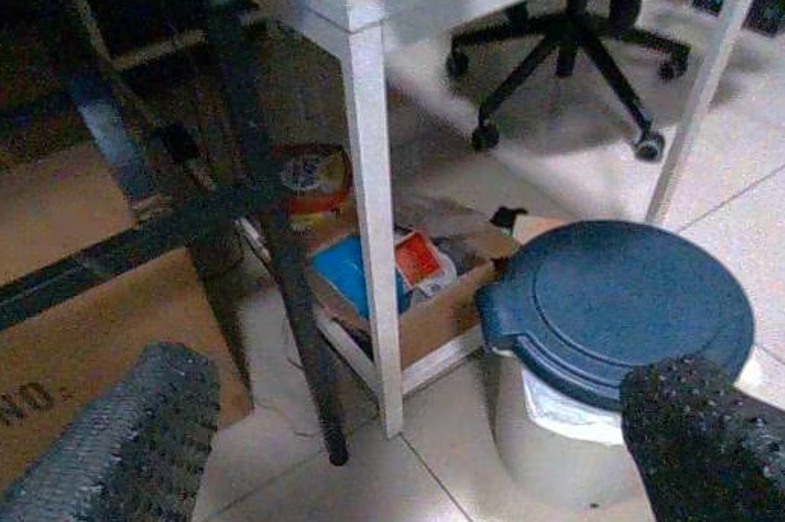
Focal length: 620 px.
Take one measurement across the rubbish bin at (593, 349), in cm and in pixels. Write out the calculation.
True size ~ 36.6 cm
Endpoints: (503, 455), (687, 241)
Size in pixels = sqrt((687 - 503)**2 + (455 - 241)**2) = 282 px
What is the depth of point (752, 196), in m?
1.222
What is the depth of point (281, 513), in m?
0.885
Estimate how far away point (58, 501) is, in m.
0.062
